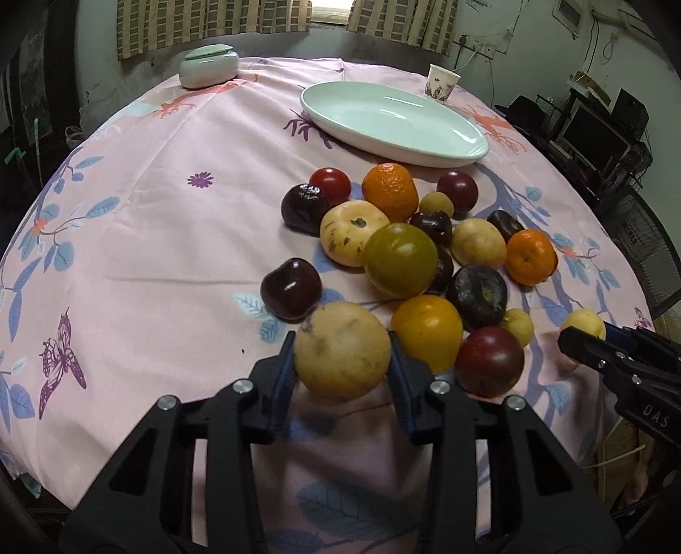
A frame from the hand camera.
**Question:** Is it false that the paper cup is closer to the camera than the pale round fruit at pixel (x=341, y=345)?
**Answer:** yes

**Question:** In a depth map where nearer surfaces are rendered brighter, which of the pale round fruit at pixel (x=341, y=345) or the paper cup would appear darker?
**Answer:** the paper cup

